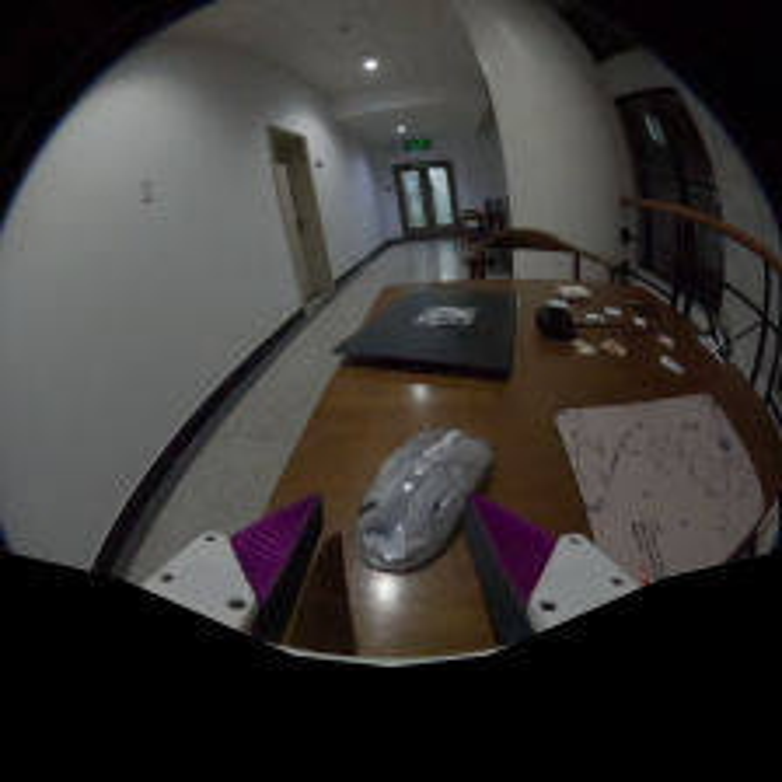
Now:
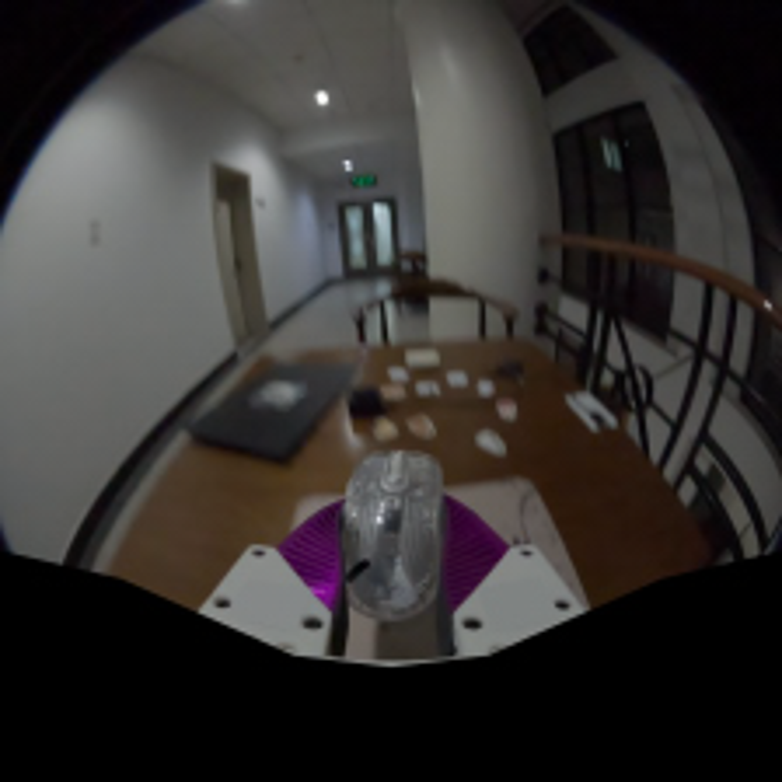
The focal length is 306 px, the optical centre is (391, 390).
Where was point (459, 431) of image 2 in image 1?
[644, 352]
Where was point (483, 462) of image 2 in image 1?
[676, 379]
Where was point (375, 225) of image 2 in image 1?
[432, 187]
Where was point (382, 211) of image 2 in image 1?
[438, 173]
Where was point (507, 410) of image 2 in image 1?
[668, 341]
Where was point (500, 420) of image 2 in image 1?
[665, 348]
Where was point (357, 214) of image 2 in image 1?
[413, 177]
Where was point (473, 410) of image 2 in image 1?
[644, 338]
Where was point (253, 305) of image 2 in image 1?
[317, 264]
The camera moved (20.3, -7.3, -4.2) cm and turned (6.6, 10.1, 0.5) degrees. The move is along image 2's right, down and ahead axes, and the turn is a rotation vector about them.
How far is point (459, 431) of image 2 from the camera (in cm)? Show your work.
Same point in image 1: (644, 352)
Lens distortion: too large to triangulate
Depth by eye ≈ 42.1 cm
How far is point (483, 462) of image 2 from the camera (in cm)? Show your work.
Same point in image 1: (676, 379)
Lens distortion: too large to triangulate
Depth by eye ≈ 35.8 cm
